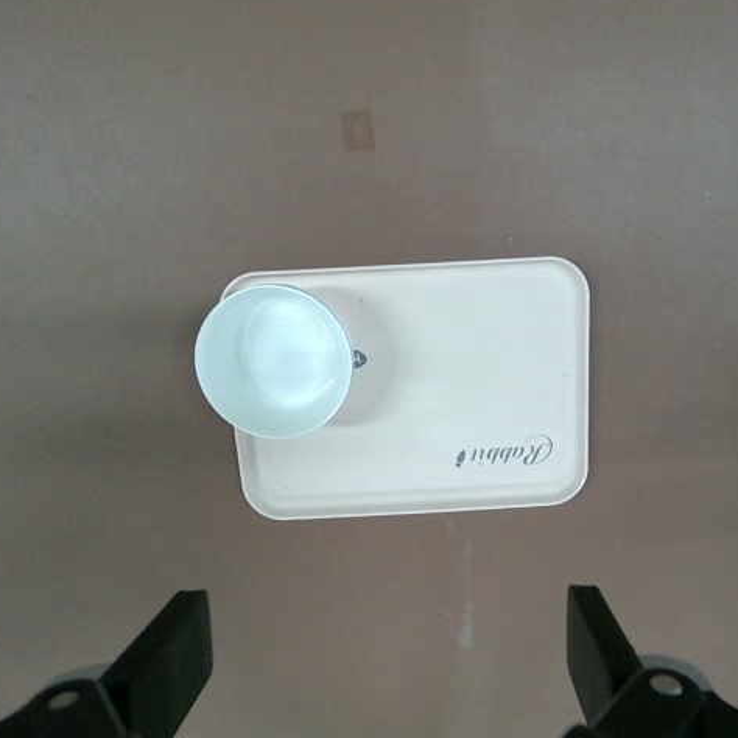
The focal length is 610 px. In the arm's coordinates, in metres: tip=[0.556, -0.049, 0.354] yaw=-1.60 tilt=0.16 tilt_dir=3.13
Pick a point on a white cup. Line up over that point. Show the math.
White cup: at (274, 352)
Spot straight below the gripper: (416, 339)
Offset right in the image ≈ -0.116 m
Offset up in the image ≈ -0.005 m
Image right, in the arm's axes = (cos(yaw), sin(yaw)) = (cos(-1.60), sin(-1.60)) = (-0.029, -1.000)
Image up, in the arm's axes = (-sin(yaw), cos(yaw)) = (1.000, -0.029)
Move = offset right × image right + offset up × image up = -0.116 × (-0.029, -1.000) + (-0.005) × (1.000, -0.029) = (-0.002, 0.116) m
Target = tip + move = (0.556, -0.049) + (-0.002, 0.116) = (0.554, 0.067) m
Length of the move = √((-0.002)² + 0.116²) = 0.116 m
Lined up before the move (within 0.02 m)? 0.116 ≥ 0.02, so no
